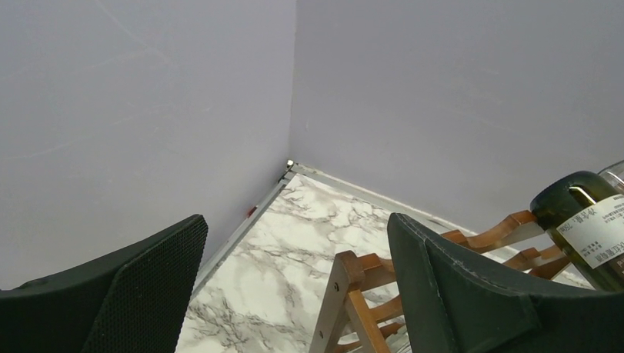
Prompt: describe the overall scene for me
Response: Two dark gripper fingers reach in from the lower left and lower right over a light surface enclosed by plain grey panels. A wooden rack with curved rails stands at the lower right, with a dark green labelled bottle at the right edge.

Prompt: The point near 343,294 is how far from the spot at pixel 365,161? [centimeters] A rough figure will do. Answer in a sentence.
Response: A string stretched from the spot at pixel 365,161 to the point near 343,294 would measure 44 cm.

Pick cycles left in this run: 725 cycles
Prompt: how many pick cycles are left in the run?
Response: 725 cycles

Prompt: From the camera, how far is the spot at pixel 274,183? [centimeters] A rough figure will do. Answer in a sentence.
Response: The spot at pixel 274,183 appears at a camera distance of 76 cm.

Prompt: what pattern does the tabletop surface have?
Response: It has a marble pattern, white with grey-brown veining.

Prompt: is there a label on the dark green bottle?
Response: Yes, it has a pale label with printed text.

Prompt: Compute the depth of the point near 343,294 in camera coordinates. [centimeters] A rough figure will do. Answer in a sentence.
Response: Seen from the camera, the point near 343,294 lies at a depth of 28 cm.

